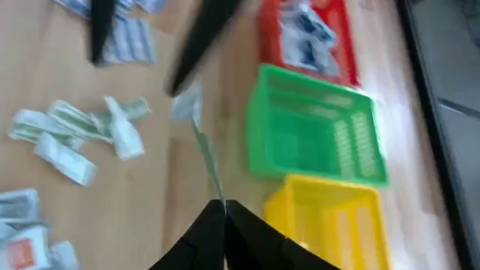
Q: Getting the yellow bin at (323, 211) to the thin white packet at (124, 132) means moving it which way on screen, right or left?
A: left
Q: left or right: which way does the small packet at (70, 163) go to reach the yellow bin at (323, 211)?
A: right
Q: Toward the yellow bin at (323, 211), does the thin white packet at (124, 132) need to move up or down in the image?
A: down
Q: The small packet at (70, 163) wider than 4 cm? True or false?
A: false
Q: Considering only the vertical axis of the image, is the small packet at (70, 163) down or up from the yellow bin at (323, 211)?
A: up
